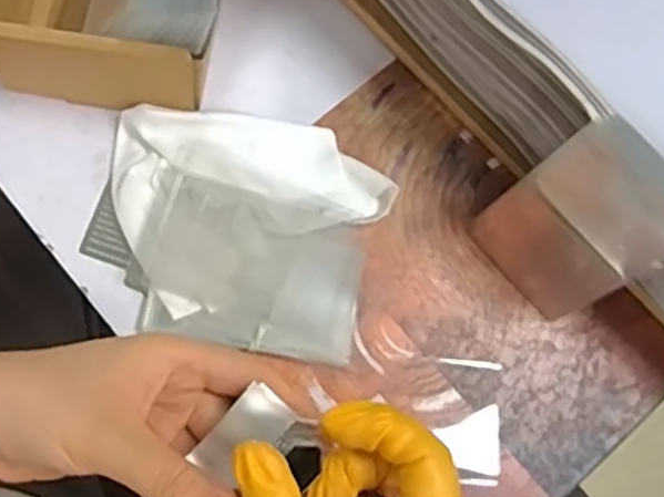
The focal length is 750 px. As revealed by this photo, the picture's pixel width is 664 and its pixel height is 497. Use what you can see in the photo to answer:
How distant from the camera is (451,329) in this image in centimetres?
35.2

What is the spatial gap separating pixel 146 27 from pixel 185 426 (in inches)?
6.46

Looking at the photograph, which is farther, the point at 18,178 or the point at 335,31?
the point at 335,31

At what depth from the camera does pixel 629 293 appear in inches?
14.59

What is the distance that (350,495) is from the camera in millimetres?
279

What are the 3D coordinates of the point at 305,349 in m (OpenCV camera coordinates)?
(-0.013, 0.045, 0.335)

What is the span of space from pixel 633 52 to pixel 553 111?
0.117ft

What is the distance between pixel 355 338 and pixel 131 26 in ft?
0.545

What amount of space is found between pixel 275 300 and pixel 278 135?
0.079 metres

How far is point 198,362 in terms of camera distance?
0.977 ft

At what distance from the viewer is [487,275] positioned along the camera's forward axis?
361 millimetres

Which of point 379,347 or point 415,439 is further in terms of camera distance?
point 379,347

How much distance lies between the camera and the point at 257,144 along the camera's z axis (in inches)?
13.67

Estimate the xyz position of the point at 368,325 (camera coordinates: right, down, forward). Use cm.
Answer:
(1.5, 3.5, 34.5)

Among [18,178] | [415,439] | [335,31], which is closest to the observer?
[415,439]

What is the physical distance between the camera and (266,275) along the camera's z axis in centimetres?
33.3

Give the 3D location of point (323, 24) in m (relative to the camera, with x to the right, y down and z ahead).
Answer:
(-0.006, -0.114, 0.381)

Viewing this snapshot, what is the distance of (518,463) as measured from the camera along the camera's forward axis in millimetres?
342

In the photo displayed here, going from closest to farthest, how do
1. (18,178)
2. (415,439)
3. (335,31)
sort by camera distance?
(415,439) < (18,178) < (335,31)

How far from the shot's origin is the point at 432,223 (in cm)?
36.3

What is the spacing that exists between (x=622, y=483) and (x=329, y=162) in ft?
3.272

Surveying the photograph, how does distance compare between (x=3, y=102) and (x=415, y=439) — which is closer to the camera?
(x=415, y=439)

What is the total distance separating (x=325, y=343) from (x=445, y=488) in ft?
0.314
